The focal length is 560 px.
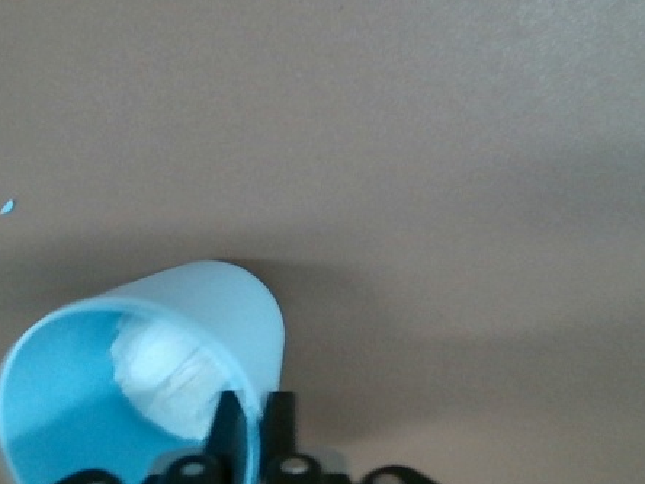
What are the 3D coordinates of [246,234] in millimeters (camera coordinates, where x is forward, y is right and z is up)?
(217, -30, 3)

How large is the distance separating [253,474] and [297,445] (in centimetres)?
1.9

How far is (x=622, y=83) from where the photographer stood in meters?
0.20

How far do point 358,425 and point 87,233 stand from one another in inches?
5.22

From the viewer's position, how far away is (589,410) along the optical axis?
0.22m

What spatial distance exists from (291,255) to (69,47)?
0.12 m

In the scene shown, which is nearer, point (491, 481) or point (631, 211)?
point (631, 211)

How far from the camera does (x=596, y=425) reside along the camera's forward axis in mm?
224

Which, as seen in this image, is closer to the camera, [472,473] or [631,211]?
[631,211]

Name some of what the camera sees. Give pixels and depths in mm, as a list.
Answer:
- cup (140, 394): 202 mm

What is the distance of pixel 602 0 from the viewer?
19.5 cm

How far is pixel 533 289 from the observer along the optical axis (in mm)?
215

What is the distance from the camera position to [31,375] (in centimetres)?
16.4

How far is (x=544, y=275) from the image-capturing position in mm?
214

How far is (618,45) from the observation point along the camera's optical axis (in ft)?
0.65

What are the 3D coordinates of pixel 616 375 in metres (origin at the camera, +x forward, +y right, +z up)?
(0.220, 0.111, -0.051)

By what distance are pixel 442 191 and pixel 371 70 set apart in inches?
2.03
